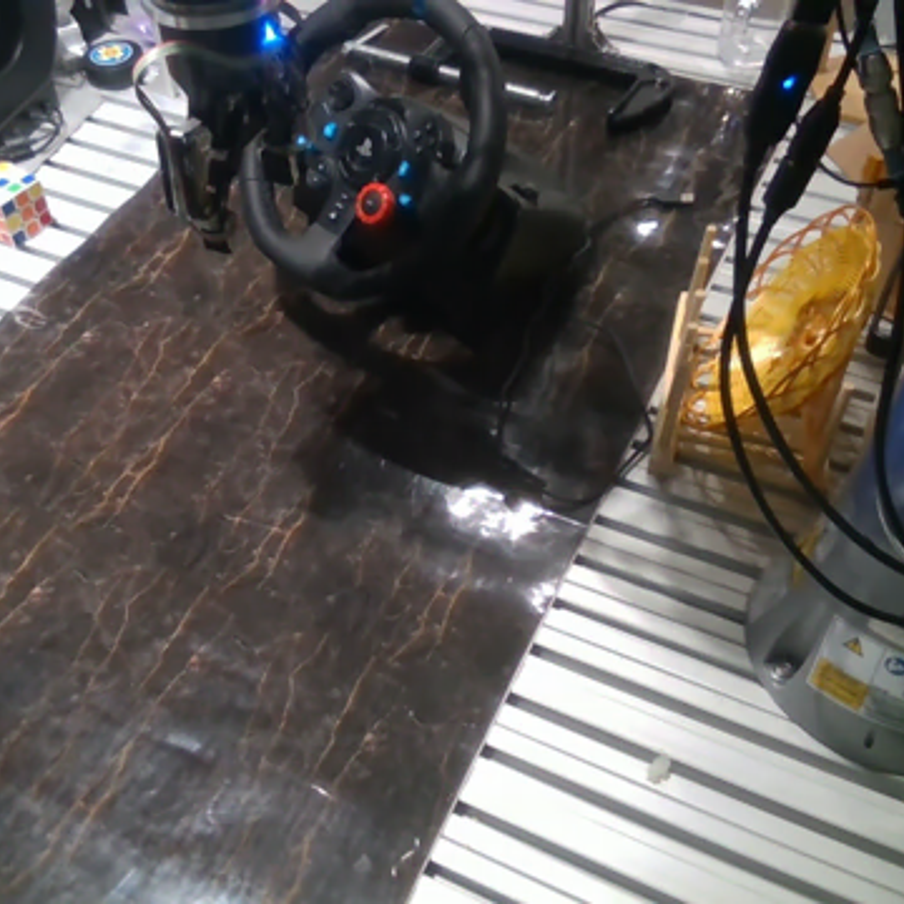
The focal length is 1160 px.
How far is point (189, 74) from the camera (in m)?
0.71
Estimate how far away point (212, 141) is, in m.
0.75
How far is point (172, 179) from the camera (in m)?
0.74
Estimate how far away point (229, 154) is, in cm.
75.2
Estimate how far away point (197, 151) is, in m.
0.72
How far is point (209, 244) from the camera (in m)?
0.79
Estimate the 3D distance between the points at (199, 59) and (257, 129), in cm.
8.7
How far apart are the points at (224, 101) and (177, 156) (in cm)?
4.9
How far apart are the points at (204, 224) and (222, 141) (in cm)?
5.8
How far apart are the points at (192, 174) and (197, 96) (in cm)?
4.8
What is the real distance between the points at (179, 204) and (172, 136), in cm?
4.9
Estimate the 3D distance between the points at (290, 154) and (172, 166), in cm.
12.6
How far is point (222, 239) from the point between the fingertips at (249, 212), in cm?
5.1
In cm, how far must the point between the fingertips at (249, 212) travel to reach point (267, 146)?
5.1
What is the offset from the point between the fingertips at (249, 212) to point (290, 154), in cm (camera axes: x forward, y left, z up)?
0.4, -2.9, 4.3
